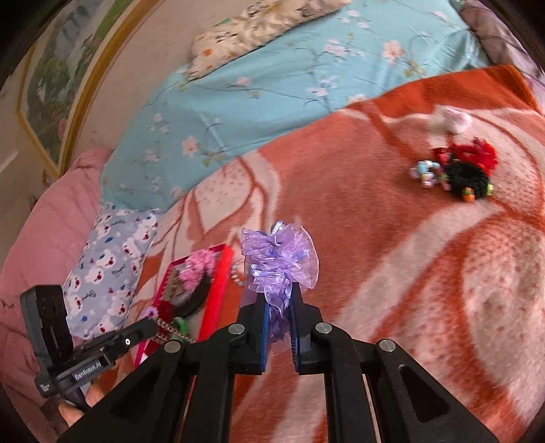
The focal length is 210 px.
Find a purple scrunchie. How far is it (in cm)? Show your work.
Position in the image: (282, 257)
Edges: (247, 288), (318, 272)
Apparent span = √((318 − 247)² + (288 − 272)²) = 73 px
Real span ≈ 4.0 cm
Distance from the camera = focal length × real span ÷ apparent span = 210 × 4.0 ÷ 73 = 11.5 cm
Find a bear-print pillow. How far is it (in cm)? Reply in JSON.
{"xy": [99, 286], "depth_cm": 46.7}
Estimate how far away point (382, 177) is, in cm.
26.9
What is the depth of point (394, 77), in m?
0.329
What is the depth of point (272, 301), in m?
0.104
